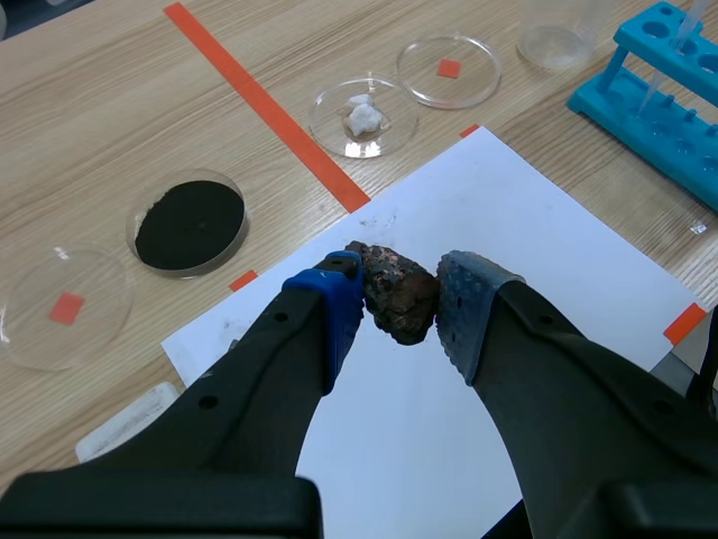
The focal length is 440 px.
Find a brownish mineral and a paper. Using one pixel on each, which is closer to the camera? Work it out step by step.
Brownish mineral: pixel (399, 289), depth ≈ 11.9 cm
Paper: pixel (405, 457), depth ≈ 25.4 cm
Depths: 11.9 < 25.4
Answer: brownish mineral
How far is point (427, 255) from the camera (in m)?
0.312
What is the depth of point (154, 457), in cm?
6.3
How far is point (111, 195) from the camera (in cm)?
34.5
